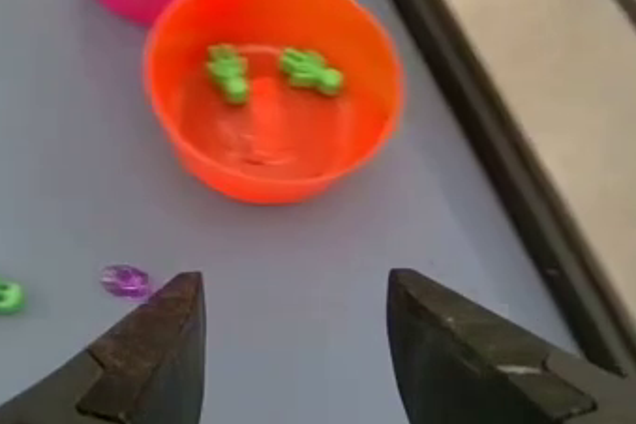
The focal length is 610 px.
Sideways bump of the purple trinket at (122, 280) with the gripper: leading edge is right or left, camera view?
left
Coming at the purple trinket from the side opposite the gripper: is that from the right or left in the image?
left
